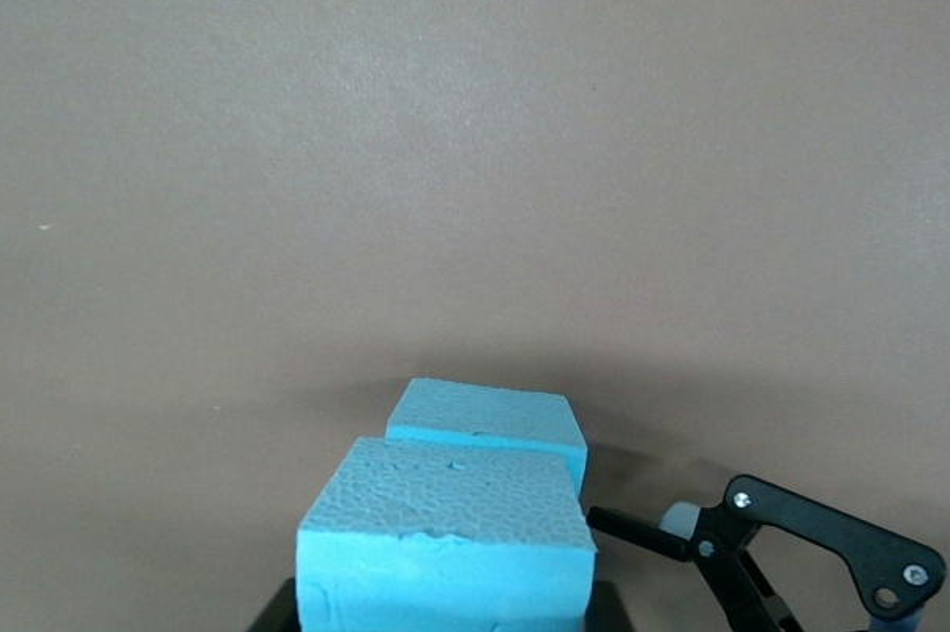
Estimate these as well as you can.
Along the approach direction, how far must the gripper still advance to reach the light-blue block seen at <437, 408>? 0.030 meters
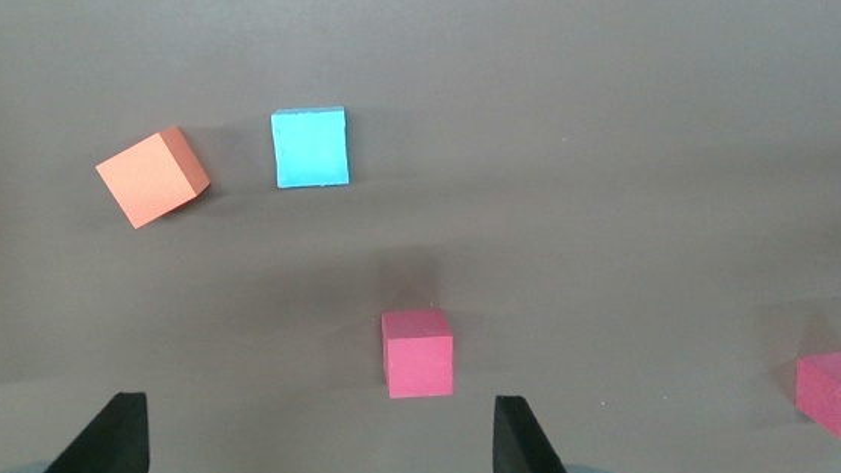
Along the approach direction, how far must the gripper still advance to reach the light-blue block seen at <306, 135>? 0.320 meters
